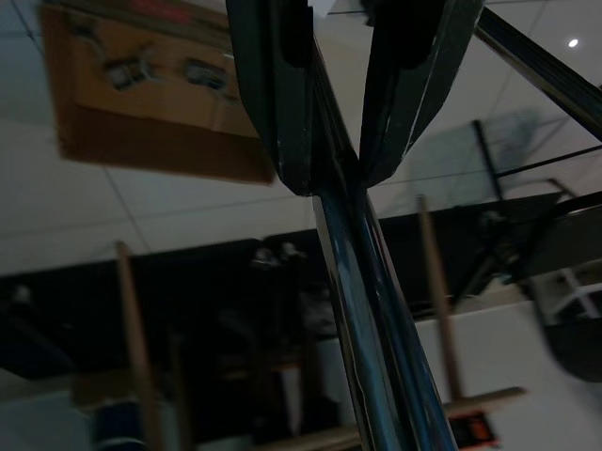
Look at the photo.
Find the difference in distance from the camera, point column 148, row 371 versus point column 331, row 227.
832 mm.
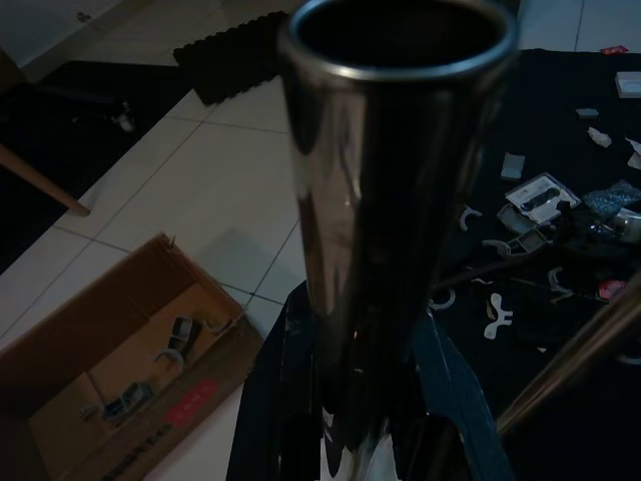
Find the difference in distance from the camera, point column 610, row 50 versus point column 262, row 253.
173 mm.
